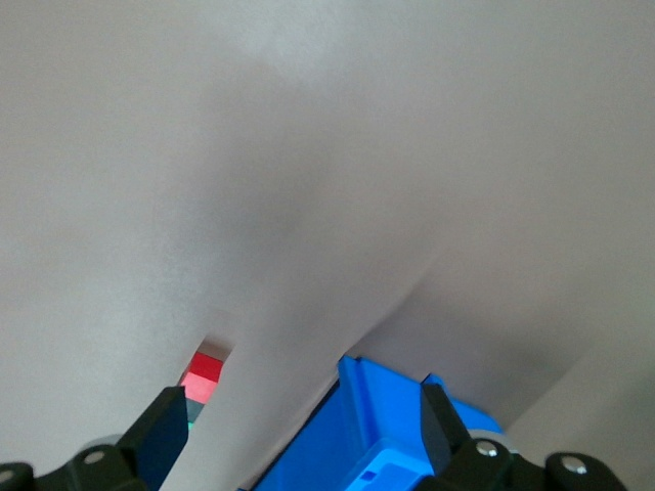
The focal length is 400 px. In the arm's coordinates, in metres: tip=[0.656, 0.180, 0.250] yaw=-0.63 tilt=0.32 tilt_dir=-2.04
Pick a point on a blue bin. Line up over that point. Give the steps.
Blue bin: at (360, 444)
Where the gripper would land: (301, 199)
Offset right in the picture ~ 0.047 m
Offset up in the picture ~ -0.196 m
Picture right, in the arm's axes = (cos(yaw), sin(yaw)) = (cos(-0.63), sin(-0.63)) = (0.808, -0.589)
Picture up, in the arm's axes = (-sin(yaw), cos(yaw)) = (0.589, 0.808)
Move = offset right * picture right + offset up * picture up = 0.047 * (0.808, -0.589) + (-0.196) * (0.589, 0.808) = (-0.077, -0.186) m
Target = tip + move = (0.656, 0.180) + (-0.077, -0.186) = (0.579, -0.006) m
Length of the move = sqrt((-0.077)**2 + (-0.186)**2) = 0.201 m
Lined up to begin with (within 0.02 m)? 0.201 >= 0.02, so no
